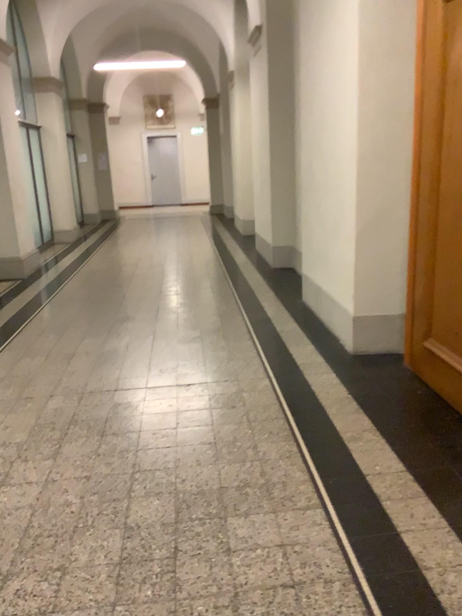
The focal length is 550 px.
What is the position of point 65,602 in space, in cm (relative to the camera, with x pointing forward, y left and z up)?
(181, 54, -96)

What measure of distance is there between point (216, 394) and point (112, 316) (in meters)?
1.93

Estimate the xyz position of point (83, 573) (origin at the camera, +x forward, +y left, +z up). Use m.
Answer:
(1.95, 0.52, -0.94)

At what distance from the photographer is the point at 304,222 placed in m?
4.92

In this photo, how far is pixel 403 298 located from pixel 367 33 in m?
1.75

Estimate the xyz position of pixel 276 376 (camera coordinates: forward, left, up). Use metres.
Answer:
(3.63, -0.30, -0.45)

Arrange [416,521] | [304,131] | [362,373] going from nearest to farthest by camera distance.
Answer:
1. [416,521]
2. [362,373]
3. [304,131]

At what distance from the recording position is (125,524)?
7.26 feet

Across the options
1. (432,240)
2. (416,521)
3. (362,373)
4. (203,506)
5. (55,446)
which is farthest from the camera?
(362,373)

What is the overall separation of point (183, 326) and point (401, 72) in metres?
2.54

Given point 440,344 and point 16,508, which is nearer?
point 16,508

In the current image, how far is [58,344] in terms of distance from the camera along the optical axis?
436 cm

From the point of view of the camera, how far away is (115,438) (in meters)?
2.91

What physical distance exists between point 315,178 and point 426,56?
1490 millimetres

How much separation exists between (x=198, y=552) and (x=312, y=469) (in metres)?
0.71

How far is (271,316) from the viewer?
4810 mm

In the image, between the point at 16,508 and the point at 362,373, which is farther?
the point at 362,373

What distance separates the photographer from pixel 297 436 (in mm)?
2832

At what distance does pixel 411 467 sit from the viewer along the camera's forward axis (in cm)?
250

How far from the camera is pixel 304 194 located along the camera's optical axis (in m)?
4.84

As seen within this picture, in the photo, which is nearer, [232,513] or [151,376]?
[232,513]

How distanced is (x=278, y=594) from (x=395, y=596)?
38 cm

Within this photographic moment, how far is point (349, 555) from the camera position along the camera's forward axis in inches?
77.4
